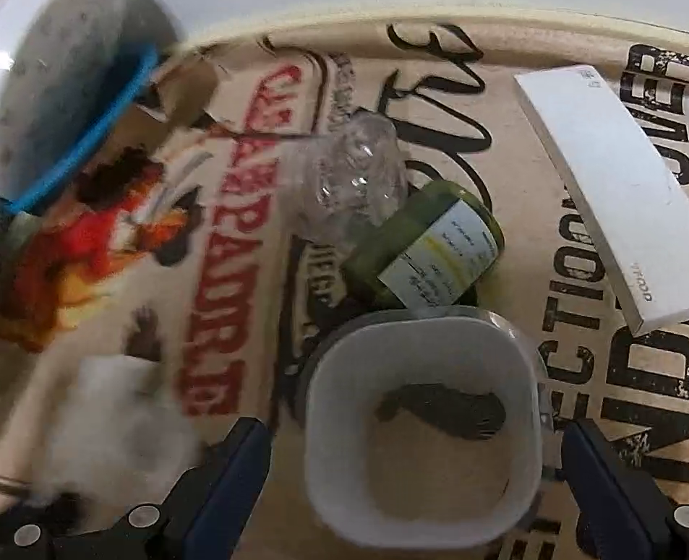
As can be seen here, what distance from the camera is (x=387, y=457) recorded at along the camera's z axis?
15.2 centimetres

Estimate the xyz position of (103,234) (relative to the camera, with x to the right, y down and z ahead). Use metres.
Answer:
(-0.170, -0.034, 0.278)

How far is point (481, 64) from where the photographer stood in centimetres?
24.4

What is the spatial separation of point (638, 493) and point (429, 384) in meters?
0.097

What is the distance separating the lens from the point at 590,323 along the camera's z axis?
0.502 ft

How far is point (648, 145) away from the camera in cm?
17.0

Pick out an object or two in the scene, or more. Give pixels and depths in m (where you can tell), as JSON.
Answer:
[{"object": "square white plastic cup", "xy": [422, 434], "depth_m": 0.153}, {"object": "flat white box", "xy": [625, 196], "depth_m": 0.161}, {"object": "green jar", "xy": [433, 253], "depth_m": 0.145}, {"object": "white perforated lid", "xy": [43, 66]}]

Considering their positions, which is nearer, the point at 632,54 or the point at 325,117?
the point at 632,54

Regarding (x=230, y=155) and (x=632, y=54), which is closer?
(x=632, y=54)

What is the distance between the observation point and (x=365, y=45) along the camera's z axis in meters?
0.265

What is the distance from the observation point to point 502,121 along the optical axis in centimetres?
22.2

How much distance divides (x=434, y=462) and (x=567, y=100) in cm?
18.9

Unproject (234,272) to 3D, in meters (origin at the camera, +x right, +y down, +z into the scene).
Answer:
(-0.056, -0.004, 0.221)

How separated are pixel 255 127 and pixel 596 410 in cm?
25.9

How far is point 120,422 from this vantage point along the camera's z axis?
7.73 inches

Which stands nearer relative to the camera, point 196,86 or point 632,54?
point 632,54

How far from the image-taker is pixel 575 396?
0.141 m

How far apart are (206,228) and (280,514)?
0.159 m
